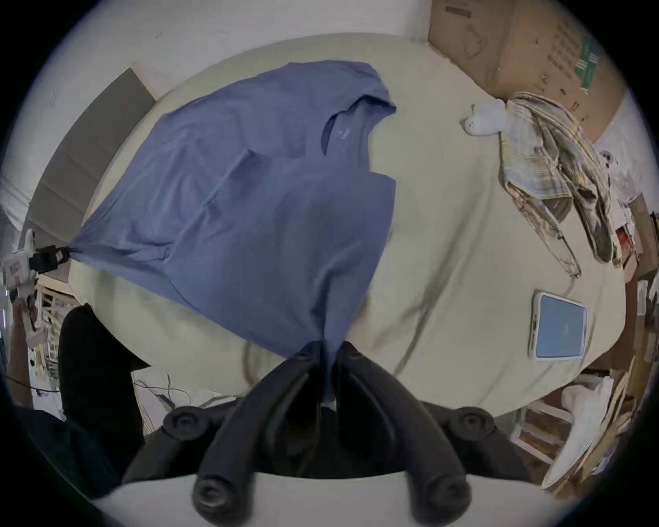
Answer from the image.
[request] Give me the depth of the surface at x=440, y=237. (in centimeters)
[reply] 16 cm.
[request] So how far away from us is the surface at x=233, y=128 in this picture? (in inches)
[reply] 9 in.
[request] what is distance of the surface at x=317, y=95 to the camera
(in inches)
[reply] 9 in.
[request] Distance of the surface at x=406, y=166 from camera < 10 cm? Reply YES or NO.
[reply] NO.
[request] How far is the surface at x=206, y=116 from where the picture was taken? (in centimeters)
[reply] 26 cm.
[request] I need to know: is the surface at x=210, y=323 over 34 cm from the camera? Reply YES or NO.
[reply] NO.
